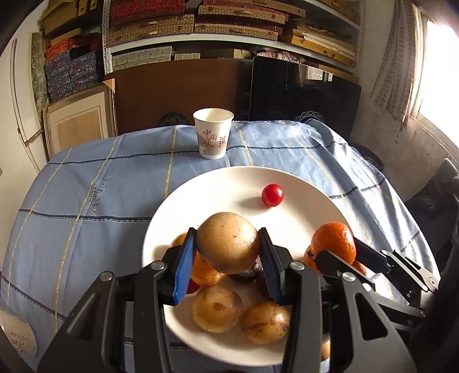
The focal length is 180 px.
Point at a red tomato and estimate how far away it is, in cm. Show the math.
Pixel: (271, 194)
Opposite edges: (267, 185), (277, 205)
Apparent size = √((277 − 267)² + (205 − 185)²) = 22 px
Real size ≈ 3.1 cm
Distance from the camera = focal length × real size / apparent size = 180 × 3.1 / 22 = 25.4 cm
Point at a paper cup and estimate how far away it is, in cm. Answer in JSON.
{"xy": [212, 123], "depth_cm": 27.7}
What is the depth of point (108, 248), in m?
0.185
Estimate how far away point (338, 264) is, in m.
0.098
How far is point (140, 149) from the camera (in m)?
0.350
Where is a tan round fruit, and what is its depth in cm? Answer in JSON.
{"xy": [227, 238], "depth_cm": 10.4}
